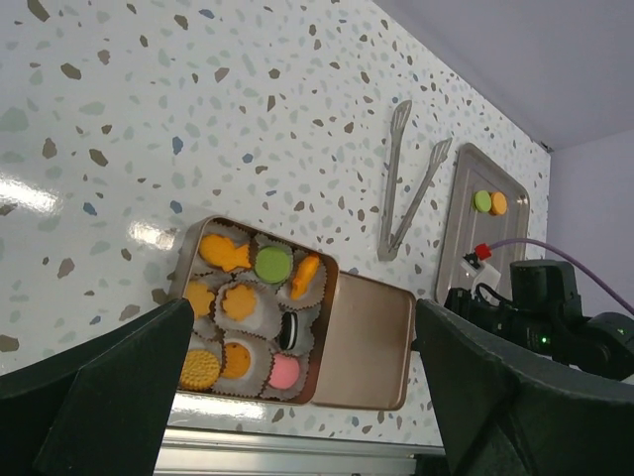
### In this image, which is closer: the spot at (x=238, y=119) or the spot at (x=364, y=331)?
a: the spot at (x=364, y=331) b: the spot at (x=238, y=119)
b: the spot at (x=238, y=119)

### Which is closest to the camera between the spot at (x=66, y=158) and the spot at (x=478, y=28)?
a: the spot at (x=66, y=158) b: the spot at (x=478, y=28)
a: the spot at (x=66, y=158)

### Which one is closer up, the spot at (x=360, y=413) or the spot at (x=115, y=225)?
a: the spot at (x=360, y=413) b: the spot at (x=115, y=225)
b: the spot at (x=115, y=225)

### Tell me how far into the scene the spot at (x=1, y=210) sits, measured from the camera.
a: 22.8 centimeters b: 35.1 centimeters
b: 35.1 centimeters

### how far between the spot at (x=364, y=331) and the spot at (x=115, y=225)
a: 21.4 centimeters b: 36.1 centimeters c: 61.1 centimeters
b: 36.1 centimeters

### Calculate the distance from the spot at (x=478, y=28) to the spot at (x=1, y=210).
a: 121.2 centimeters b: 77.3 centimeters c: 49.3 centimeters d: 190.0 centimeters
b: 77.3 centimeters

